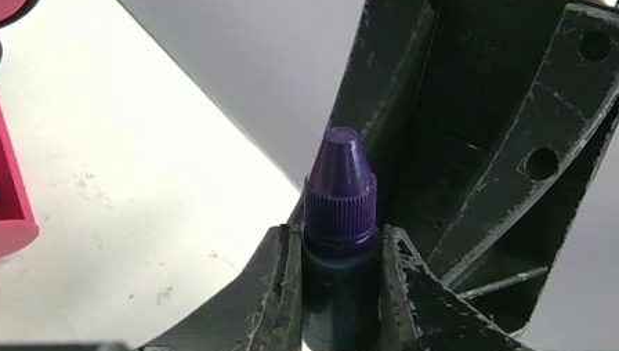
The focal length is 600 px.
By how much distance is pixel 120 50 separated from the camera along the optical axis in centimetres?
51.8

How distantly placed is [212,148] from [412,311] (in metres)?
0.449

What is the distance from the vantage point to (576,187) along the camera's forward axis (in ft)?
0.564

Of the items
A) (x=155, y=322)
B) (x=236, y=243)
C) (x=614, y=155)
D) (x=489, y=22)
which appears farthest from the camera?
(x=614, y=155)

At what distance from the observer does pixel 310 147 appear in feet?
2.078

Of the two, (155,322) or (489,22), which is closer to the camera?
(489,22)

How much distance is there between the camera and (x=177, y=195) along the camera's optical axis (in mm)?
465

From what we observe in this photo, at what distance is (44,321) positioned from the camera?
13.36 inches

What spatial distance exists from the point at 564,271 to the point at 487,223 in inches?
20.00

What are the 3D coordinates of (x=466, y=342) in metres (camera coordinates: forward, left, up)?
(0.076, -0.020, -0.021)

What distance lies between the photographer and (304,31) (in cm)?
58.7

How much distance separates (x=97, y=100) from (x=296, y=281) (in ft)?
1.310

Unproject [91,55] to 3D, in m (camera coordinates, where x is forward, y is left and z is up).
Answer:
(0.492, 0.174, 0.096)

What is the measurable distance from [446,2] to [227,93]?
471mm

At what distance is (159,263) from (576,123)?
1.061 ft

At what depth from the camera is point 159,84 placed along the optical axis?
0.528 metres

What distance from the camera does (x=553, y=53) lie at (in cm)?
15.5

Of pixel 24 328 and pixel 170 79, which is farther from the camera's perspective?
pixel 170 79

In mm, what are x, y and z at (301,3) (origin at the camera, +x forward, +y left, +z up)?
(576, 6, 165)

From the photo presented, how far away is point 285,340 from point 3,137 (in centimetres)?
30.7

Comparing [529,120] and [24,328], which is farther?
[24,328]

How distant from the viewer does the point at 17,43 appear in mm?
445

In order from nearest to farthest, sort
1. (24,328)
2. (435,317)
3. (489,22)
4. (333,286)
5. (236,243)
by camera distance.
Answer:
(435,317)
(333,286)
(489,22)
(24,328)
(236,243)
